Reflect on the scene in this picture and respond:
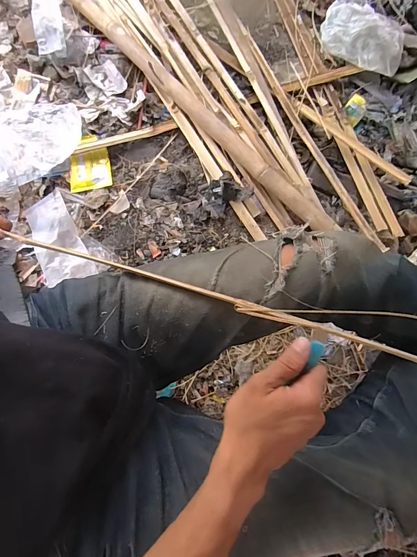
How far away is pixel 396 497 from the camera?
40.1 centimetres

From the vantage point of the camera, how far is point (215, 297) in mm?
436

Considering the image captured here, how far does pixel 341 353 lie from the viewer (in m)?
0.754

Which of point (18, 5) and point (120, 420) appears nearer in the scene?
point (120, 420)

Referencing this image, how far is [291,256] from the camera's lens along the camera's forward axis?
44.5 centimetres

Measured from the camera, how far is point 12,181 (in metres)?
0.764

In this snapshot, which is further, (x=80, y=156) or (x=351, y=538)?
(x=80, y=156)

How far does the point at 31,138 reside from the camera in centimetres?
78.7

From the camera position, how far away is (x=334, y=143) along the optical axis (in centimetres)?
85.4

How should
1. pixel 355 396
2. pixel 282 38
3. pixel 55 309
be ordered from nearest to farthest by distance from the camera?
pixel 55 309
pixel 355 396
pixel 282 38

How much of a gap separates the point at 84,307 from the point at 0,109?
70.5cm

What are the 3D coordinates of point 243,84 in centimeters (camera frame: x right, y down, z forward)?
(8.8, -49.8, 85.0)

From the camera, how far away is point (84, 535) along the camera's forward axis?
359mm

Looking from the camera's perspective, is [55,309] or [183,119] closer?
[55,309]

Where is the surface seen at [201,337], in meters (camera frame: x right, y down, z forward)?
(-0.011, 0.080, 0.447)

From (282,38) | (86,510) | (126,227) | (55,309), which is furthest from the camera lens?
(282,38)

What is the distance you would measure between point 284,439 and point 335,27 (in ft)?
3.409

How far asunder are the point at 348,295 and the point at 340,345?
1.162 ft

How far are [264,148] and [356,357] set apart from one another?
53.7cm

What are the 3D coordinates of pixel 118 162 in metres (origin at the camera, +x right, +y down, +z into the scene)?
(-0.229, -0.294, 0.823)

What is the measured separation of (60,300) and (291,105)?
731mm

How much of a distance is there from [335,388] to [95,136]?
81.7 centimetres

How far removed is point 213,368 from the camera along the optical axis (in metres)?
0.737
